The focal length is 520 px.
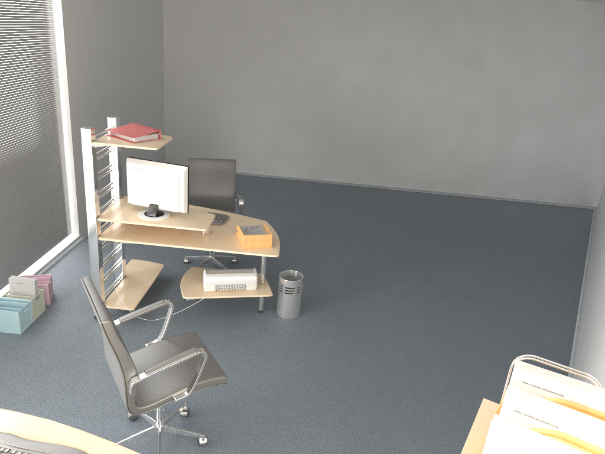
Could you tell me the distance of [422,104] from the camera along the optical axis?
798 cm

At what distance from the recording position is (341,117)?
8109 mm

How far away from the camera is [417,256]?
6019 mm

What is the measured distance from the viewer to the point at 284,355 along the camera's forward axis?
404 centimetres

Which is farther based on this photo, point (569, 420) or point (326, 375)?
point (326, 375)

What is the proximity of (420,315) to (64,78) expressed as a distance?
4.06m

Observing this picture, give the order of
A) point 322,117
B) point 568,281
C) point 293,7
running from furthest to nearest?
point 322,117, point 293,7, point 568,281

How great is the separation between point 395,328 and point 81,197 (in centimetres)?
355

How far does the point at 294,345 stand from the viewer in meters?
4.18

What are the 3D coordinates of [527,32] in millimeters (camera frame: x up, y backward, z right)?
(2799, -7532, 3240)

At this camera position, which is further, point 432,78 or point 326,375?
point 432,78

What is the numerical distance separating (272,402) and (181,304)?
147cm

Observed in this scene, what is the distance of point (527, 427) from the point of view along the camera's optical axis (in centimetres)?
116

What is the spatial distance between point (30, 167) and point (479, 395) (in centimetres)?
420

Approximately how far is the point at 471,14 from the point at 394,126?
74.2 inches

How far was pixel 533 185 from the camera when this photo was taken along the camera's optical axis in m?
8.34

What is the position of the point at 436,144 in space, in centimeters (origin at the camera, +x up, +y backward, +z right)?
(129, -818, 210)

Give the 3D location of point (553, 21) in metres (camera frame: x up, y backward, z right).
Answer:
(2.92, -7.46, 3.57)

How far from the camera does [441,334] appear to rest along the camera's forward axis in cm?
450

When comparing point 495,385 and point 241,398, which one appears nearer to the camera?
point 241,398

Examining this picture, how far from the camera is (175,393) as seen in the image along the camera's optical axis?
277cm

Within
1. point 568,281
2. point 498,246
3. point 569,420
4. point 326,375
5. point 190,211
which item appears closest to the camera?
point 569,420

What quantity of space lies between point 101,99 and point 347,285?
3434 millimetres
